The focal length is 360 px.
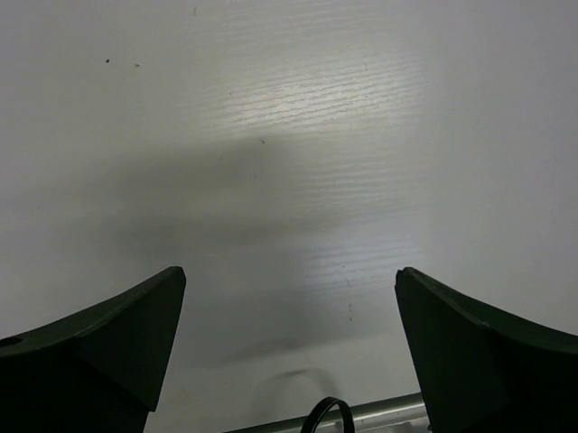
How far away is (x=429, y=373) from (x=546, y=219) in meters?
0.17

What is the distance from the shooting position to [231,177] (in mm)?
200

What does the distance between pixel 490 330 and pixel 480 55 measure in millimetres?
179

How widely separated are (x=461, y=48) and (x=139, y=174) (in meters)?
0.19

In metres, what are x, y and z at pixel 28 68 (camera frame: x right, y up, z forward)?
(-0.135, 0.077, 0.178)

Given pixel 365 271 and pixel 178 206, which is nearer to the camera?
pixel 178 206

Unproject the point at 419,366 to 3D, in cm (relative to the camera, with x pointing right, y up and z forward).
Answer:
(4.3, -5.1, 12.2)

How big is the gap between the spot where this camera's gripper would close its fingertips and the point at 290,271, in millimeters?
68

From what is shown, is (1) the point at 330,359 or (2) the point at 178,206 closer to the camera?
(2) the point at 178,206

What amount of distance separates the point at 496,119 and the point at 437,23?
0.07m

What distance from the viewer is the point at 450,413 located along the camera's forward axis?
9.9cm

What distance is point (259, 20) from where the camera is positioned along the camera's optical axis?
184mm

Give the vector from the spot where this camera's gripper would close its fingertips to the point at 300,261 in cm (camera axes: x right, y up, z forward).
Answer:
(0.6, -0.3, 6.6)

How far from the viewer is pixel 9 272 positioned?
0.653 ft

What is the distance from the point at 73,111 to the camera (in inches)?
7.26

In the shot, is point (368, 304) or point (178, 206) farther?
point (368, 304)

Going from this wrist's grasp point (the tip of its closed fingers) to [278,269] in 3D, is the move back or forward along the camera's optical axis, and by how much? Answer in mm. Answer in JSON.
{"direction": "forward", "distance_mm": 66}

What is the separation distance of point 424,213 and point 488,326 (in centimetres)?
14.1

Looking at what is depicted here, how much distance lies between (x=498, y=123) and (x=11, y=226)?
284 mm

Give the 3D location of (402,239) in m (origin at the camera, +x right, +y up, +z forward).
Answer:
(0.066, -0.011, 0.219)

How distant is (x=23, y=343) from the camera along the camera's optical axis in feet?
0.23

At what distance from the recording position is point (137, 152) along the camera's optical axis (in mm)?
192

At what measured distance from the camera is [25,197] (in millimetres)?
191

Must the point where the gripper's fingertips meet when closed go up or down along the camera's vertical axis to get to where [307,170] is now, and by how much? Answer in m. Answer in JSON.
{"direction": "up", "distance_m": 0.050}

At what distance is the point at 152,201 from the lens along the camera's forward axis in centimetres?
19.9
